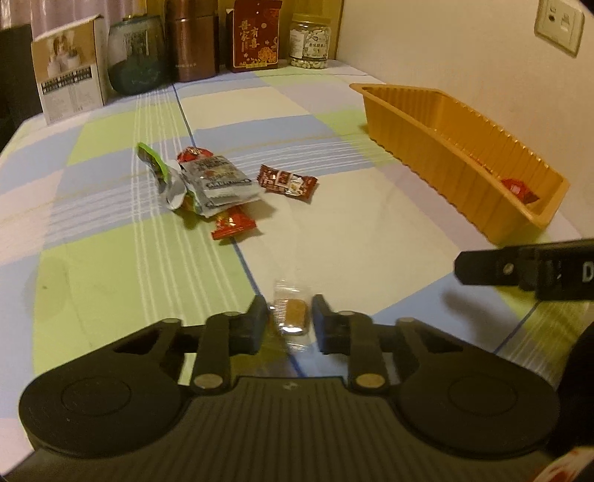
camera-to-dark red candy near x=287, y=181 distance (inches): 9.4
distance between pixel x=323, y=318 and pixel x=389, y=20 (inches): 26.5
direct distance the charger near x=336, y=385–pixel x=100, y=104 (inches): not in frame
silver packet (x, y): x=215, y=183
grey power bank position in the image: no grey power bank in view
